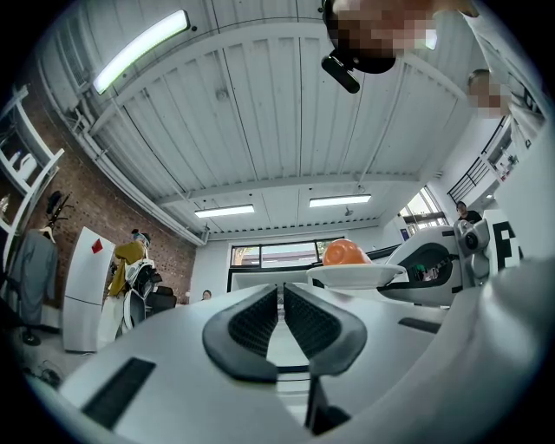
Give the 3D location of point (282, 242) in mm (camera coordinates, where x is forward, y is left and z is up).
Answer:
(3843, -117, -622)

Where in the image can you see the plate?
[355,274]

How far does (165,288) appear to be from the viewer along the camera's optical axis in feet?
6.219

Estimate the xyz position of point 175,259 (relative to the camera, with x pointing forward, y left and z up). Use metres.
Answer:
(2.708, 2.556, -0.955)

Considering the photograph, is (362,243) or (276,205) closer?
(276,205)

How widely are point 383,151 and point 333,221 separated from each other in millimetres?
2330

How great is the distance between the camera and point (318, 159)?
1.870 meters

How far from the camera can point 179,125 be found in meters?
1.207

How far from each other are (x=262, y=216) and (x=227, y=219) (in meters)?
0.896

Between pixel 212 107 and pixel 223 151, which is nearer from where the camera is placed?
pixel 212 107

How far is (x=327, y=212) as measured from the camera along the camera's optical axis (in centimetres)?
322.8

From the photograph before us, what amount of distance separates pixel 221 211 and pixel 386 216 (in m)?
4.466

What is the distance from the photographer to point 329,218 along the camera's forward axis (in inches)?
136.69

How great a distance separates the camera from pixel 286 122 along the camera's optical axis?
1385 mm

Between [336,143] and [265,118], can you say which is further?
[336,143]

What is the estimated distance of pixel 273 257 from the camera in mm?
3665

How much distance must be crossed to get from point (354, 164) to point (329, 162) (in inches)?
18.55

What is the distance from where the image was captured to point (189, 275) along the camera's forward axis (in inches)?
121.82
